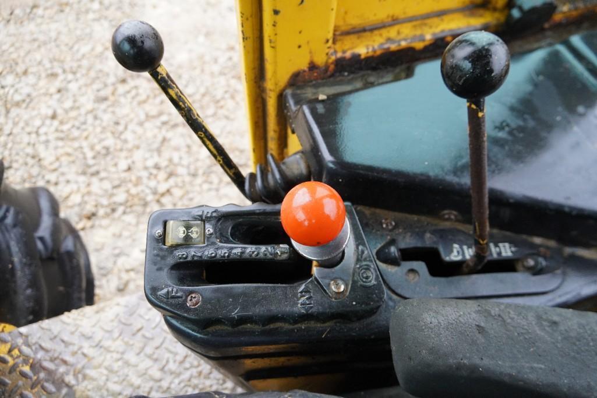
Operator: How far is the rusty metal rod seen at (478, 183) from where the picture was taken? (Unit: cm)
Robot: 49.7 cm
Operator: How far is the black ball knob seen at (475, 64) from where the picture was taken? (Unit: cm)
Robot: 43.5 cm
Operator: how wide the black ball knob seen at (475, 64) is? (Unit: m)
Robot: 0.042 m
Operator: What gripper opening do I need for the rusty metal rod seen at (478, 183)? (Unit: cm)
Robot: 1.0 cm
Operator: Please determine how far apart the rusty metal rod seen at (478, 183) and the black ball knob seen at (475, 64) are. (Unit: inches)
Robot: 3.7 in
